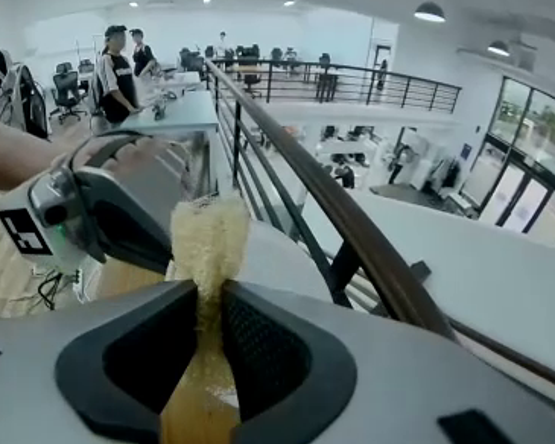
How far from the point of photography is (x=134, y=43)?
2.409 metres

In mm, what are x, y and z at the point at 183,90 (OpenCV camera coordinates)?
(-1105, -1621, 2351)

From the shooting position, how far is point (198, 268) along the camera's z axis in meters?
0.108

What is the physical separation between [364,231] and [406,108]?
6595 millimetres

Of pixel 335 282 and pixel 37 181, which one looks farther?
pixel 335 282

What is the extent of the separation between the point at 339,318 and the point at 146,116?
210.3 centimetres

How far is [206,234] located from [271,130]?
934 mm

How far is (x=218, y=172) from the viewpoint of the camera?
2.257m

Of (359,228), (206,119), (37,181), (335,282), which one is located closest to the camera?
(37,181)

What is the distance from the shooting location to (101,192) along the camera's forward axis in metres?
0.126

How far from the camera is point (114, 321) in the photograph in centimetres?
6.1

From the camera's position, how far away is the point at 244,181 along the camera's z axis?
5.503 feet

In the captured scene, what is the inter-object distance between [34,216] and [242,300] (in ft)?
0.576

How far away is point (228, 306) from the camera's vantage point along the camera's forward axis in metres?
0.103

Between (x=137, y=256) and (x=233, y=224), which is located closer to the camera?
(x=233, y=224)

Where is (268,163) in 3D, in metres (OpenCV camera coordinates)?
(-0.039, -0.294, 1.155)

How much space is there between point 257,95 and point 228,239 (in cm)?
512.3

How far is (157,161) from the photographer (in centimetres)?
14.6

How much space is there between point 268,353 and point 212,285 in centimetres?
4.1

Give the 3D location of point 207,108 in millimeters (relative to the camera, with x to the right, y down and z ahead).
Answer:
(-615, -1051, 1888)

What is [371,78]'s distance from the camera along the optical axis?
4917mm

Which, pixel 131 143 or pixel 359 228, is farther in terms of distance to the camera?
pixel 359 228

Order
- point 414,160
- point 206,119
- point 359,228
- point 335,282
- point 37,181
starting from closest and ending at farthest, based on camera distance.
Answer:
point 37,181 < point 359,228 < point 335,282 < point 206,119 < point 414,160
